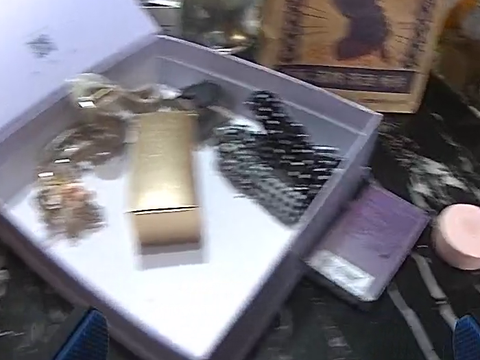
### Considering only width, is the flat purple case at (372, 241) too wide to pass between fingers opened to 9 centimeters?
no

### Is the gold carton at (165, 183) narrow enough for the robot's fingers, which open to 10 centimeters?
yes

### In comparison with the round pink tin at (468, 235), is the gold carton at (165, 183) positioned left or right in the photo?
left

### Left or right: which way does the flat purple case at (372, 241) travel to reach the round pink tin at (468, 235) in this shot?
right

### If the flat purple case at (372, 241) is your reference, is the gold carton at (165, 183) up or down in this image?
up

